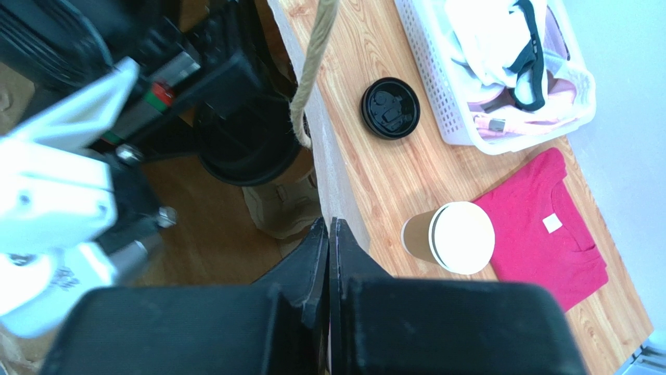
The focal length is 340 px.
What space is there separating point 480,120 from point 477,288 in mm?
520

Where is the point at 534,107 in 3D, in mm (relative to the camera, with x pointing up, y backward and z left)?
(122, -518, -319)

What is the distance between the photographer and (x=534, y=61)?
1.713 ft

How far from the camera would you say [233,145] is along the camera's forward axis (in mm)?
230

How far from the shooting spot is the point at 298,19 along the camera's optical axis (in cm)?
49.7

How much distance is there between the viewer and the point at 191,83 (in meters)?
0.117

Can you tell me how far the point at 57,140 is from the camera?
90 millimetres

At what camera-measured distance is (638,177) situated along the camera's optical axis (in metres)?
0.573

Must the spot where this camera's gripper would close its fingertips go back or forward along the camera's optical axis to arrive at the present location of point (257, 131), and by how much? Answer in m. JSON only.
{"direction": "forward", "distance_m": 0.076}

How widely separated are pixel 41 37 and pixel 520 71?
588 millimetres

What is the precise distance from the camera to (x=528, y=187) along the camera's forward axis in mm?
570

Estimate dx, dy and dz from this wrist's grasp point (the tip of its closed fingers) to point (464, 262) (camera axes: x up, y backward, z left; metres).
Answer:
(-0.075, -0.255, -0.165)

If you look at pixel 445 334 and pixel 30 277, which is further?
pixel 30 277

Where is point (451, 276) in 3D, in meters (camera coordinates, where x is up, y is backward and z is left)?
(-0.141, -0.521, -0.192)

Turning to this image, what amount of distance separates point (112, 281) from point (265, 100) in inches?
6.41

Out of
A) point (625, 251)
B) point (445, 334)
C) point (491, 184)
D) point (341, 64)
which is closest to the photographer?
point (445, 334)

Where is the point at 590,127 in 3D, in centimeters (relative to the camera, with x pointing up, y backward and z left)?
(10.8, -60.7, -47.8)

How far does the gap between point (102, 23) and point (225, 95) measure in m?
0.045

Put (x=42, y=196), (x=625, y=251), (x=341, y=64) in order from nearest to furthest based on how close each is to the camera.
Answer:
(x=42, y=196) < (x=341, y=64) < (x=625, y=251)

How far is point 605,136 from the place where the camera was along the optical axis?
0.590 meters

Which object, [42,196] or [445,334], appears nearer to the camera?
[445,334]

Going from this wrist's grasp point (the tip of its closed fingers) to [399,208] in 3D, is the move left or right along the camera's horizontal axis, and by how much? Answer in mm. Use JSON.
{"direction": "right", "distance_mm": 108}

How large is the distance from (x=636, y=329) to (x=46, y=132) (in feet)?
2.972

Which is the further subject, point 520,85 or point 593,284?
point 593,284

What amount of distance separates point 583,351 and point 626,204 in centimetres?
27.6

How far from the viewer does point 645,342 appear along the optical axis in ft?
2.107

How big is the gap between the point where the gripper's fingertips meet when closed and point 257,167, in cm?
9.8
